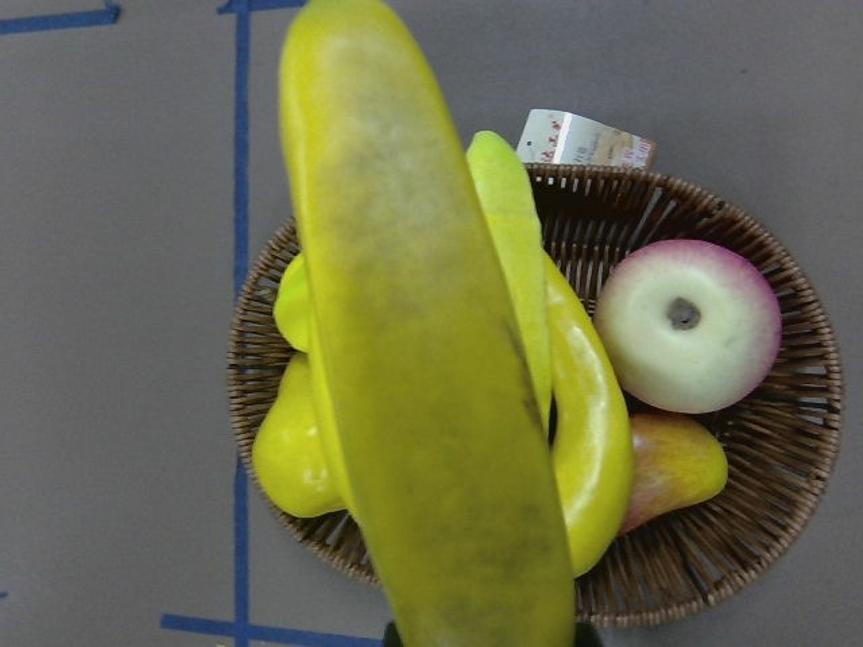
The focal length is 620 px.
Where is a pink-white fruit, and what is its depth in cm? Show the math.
Position in the image: (688, 320)
Endpoints: (656, 243), (726, 405)
Size in pixels = √((726 - 656)² + (405 - 243)²) = 176 px
Real size ≈ 7.8 cm
Depth = focal length · real size / size in pixels = 620 · 7.8 / 176 = 27.5 cm
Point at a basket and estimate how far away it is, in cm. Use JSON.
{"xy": [691, 558], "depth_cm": 31.5}
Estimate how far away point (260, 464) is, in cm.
31.4
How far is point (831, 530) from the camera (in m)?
0.332
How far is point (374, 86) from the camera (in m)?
0.134
